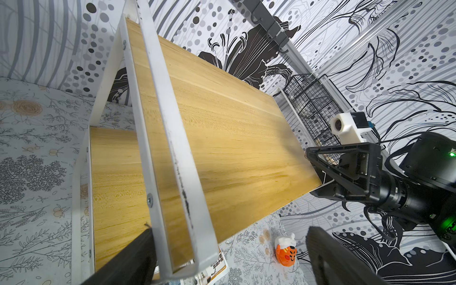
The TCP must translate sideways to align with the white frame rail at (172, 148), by 30 mm to the left.
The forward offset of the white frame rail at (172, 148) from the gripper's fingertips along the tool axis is 10 mm.
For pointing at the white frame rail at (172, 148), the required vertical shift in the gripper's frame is up.
